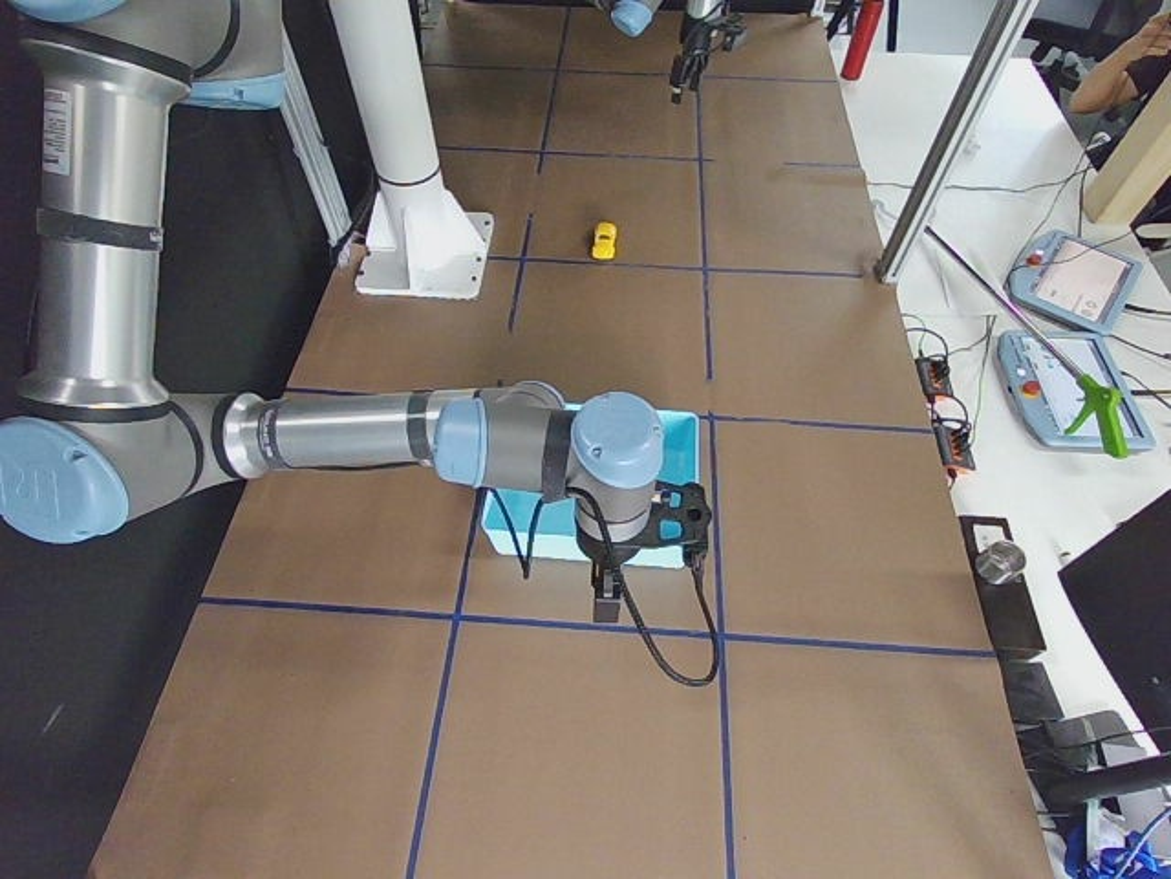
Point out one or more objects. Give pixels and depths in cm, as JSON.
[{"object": "aluminium frame post", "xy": [952, 145], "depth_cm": 117.4}, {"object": "black monitor edge", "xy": [1118, 588], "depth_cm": 90.5}, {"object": "small metal cup", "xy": [1001, 561], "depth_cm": 108.8}, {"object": "black box under cup", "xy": [1010, 618], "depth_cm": 106.0}, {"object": "wooden board", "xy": [1137, 165], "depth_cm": 160.0}, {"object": "red fire extinguisher", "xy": [866, 26], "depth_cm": 200.3}]
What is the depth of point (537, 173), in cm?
165.3
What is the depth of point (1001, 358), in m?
1.44
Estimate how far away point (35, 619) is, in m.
0.84
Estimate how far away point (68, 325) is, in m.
0.57
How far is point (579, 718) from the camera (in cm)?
94.0
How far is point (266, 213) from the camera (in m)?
1.32
